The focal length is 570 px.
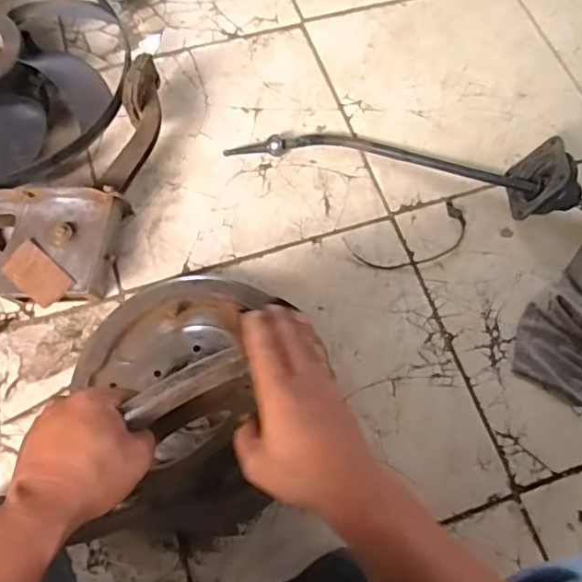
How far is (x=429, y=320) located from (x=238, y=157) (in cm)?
37.4

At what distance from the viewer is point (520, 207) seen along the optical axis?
2.700ft

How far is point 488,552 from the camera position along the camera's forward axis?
26.51 inches

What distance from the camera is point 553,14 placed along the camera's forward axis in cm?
96.4

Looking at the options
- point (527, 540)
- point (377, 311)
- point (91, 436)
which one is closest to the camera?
point (91, 436)

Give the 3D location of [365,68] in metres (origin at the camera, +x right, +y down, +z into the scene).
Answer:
(0.122, -0.367, 0.930)

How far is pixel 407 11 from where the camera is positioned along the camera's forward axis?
96.6cm

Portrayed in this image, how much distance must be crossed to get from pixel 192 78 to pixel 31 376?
51.4 cm

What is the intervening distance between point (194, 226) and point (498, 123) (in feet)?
1.651

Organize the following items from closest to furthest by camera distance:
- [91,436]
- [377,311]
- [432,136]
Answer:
1. [91,436]
2. [377,311]
3. [432,136]

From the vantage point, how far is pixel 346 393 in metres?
0.749

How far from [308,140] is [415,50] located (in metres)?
0.257

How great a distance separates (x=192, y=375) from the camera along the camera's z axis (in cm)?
42.5

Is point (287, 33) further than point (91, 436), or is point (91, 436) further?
point (287, 33)

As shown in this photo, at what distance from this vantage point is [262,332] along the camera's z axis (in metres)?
0.451

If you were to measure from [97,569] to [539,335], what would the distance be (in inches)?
24.37

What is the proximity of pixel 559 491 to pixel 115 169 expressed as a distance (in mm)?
702

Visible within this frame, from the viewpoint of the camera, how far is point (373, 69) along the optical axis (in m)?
0.930

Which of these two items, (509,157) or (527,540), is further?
(509,157)

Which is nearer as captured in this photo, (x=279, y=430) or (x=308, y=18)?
(x=279, y=430)

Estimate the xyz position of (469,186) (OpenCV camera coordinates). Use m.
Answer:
(0.268, -0.158, 0.856)

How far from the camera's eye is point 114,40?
94.6 cm

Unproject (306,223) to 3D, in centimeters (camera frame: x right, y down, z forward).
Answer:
(2.2, -9.9, 83.4)
